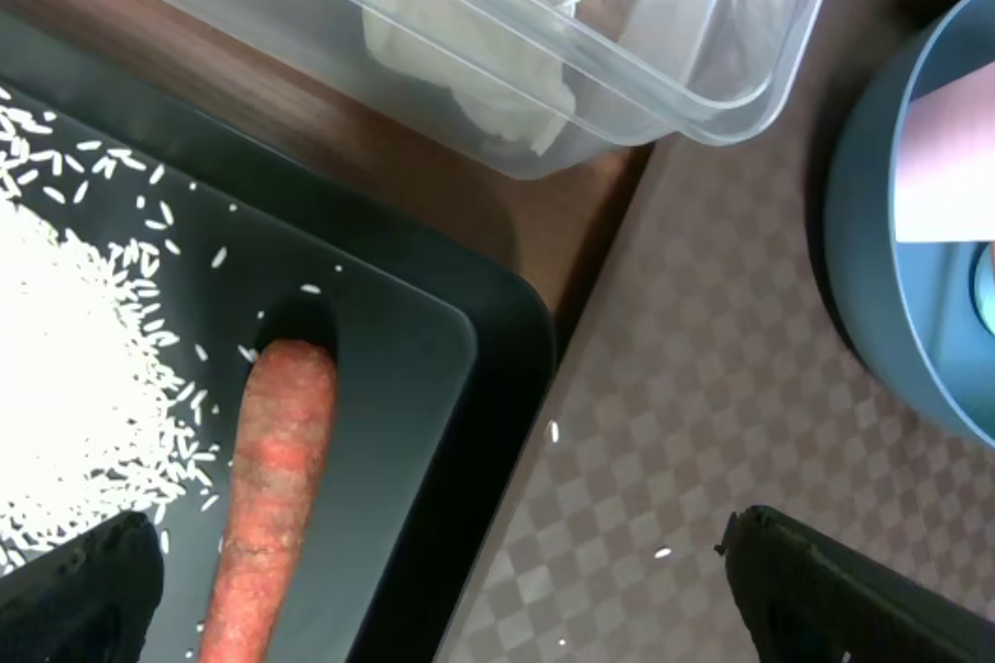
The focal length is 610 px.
| fingertip-to-light-blue bowl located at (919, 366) distance (millimeters) | 221 |
| fingertip distance (the black tray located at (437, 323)) (millimeters) | 123 |
